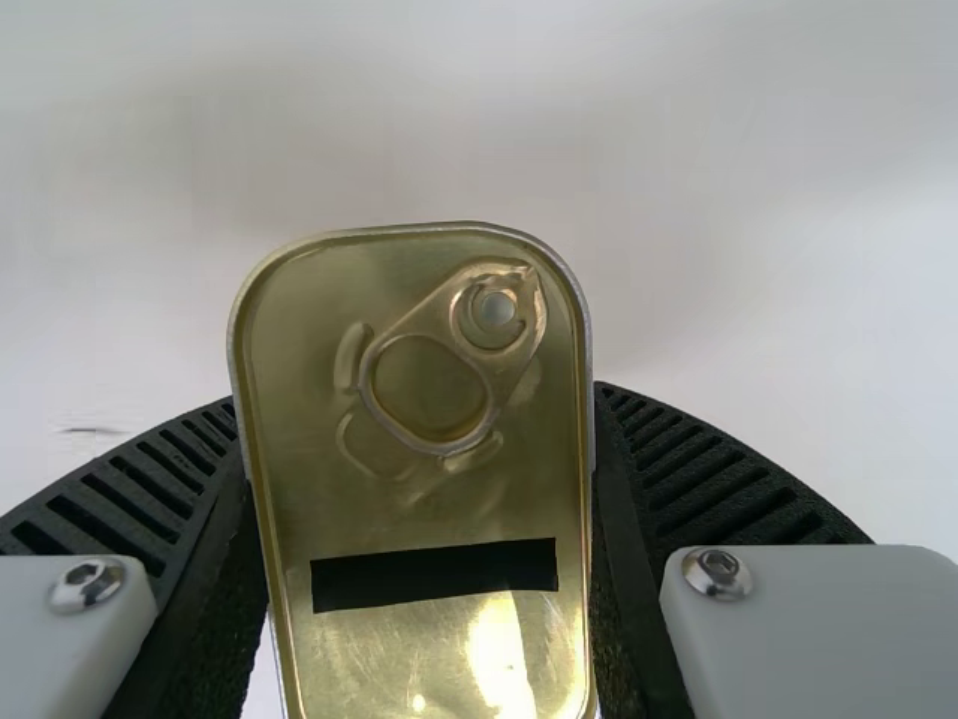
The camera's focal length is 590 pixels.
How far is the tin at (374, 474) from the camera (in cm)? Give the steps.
Actual size ≈ 5.3 cm
Opposite edges: (250, 478), (593, 468)
Size in pixels = √((593 − 250)² + (478 − 468)²) = 343 px
Distance from the camera = focal length × actual size / size in pixels = 590 × 5.3 / 343 = 9.1 cm
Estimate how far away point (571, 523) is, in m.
0.095
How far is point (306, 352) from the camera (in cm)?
8.9
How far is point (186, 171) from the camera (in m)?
0.227
